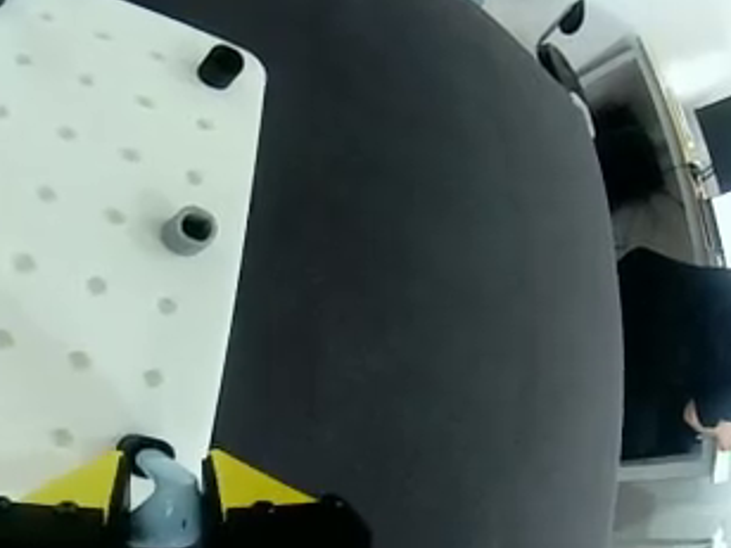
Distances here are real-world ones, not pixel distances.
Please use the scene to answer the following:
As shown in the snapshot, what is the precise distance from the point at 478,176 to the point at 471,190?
0.60 inches

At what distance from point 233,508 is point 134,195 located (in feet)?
0.292

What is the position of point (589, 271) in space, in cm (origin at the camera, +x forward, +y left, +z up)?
(36.7, -18.0, 0.2)

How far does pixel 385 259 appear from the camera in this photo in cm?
19.9

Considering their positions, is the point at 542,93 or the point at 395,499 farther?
the point at 542,93

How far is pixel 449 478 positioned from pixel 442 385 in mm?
40

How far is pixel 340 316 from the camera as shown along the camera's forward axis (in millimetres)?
176

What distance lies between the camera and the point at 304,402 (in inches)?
6.21

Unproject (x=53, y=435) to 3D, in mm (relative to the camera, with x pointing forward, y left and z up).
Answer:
(98, 72, -40)

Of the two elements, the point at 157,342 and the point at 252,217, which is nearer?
the point at 157,342

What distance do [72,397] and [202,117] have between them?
9.6 centimetres

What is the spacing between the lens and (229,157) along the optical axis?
153mm

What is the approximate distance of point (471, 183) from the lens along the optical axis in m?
0.263

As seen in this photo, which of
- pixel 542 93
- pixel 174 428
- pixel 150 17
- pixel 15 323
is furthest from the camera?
pixel 542 93

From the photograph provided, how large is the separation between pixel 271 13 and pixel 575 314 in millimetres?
265

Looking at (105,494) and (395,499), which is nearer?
(105,494)

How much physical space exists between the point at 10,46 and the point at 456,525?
24.7cm

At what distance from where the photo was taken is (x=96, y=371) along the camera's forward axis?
110mm

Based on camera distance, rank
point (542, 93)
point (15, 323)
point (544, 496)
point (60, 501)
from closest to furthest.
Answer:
point (60, 501) → point (15, 323) → point (544, 496) → point (542, 93)

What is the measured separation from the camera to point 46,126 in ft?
0.369

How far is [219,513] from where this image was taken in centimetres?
8.4

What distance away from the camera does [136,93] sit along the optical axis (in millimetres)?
135

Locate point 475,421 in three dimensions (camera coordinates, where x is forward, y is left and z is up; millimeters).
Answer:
(221, -54, -65)
